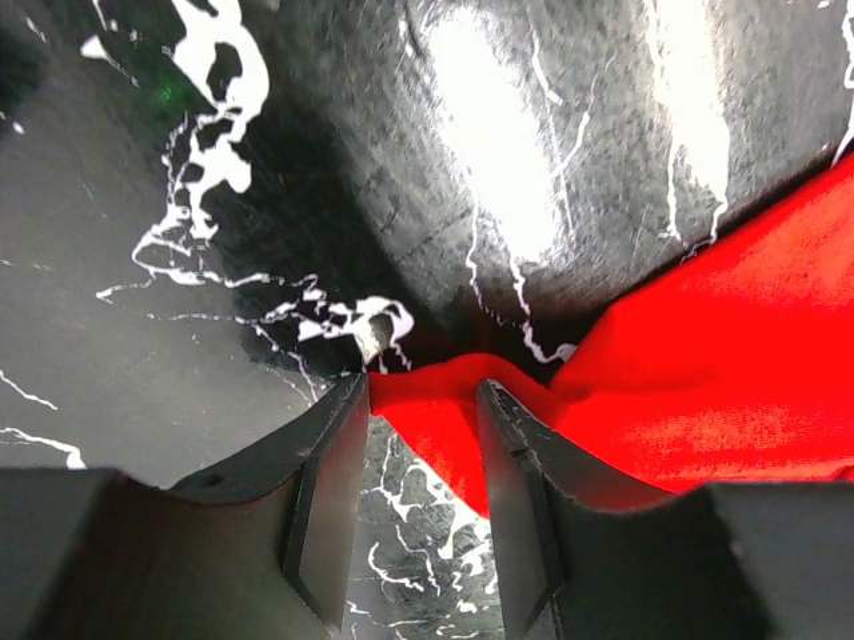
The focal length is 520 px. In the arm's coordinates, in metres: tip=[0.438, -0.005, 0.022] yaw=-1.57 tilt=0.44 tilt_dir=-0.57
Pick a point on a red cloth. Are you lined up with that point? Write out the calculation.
Red cloth: at (713, 374)
Going straight down, the gripper lands at: (418, 382)
Error right in the image ~ 0.083 m
Error up in the image ~ 0.005 m
Image right, in the arm's axes = (cos(yaw), sin(yaw)) = (cos(-1.57), sin(-1.57)) = (0.001, -1.000)
Image up, in the arm's axes = (-sin(yaw), cos(yaw)) = (1.000, 0.001)
Move = error right * image right + error up * image up = 0.083 * (0.001, -1.000) + 0.005 * (1.000, 0.001) = (0.005, -0.083) m
Goal = tip + move = (0.438, -0.005) + (0.005, -0.083) = (0.443, -0.088) m
Length of the move = sqrt(0.005**2 + (-0.083)**2) = 0.083 m
Lined up (within 0.02 m)? 0.083 >= 0.02, so no
